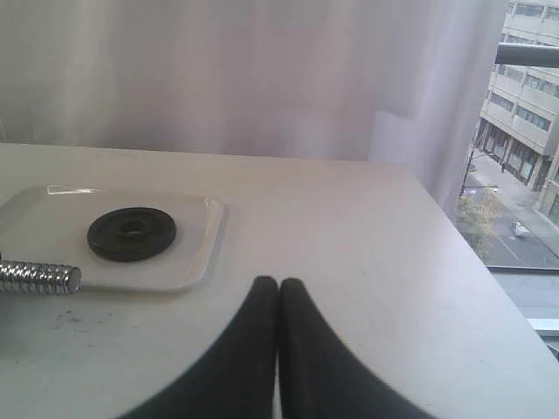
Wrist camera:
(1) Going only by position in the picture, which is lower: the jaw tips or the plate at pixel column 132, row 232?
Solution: the jaw tips
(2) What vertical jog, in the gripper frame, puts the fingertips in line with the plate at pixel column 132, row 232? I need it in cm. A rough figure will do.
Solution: 14 down
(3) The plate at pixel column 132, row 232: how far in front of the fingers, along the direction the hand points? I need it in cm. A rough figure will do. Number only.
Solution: 34
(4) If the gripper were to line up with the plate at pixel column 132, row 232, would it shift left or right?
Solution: left
